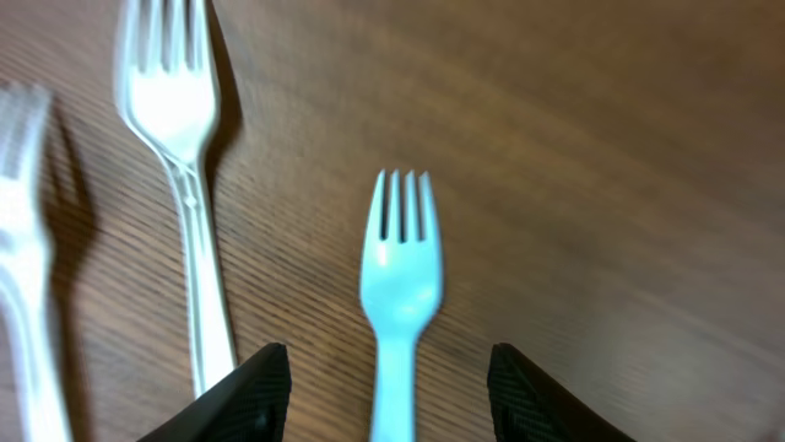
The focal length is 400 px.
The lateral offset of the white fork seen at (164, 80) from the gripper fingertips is 6.9 cm to the left.
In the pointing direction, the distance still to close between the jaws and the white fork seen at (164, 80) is 5.7 cm.
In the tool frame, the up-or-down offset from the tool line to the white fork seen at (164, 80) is 5.8 cm up.
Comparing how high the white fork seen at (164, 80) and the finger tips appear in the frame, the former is higher.
